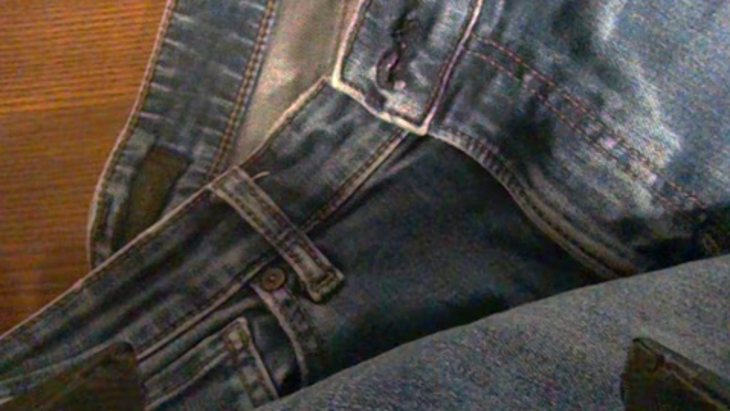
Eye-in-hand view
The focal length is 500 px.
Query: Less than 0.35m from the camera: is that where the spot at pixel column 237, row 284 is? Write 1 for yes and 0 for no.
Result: 1
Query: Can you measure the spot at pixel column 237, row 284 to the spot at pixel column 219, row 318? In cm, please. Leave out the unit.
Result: 1.5
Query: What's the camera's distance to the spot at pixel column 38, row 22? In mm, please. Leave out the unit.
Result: 206
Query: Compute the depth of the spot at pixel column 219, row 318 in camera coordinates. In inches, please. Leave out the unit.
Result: 7.8
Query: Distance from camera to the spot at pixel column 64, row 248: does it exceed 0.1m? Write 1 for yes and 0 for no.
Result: 1
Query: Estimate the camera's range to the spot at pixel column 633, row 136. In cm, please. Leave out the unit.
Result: 17.5
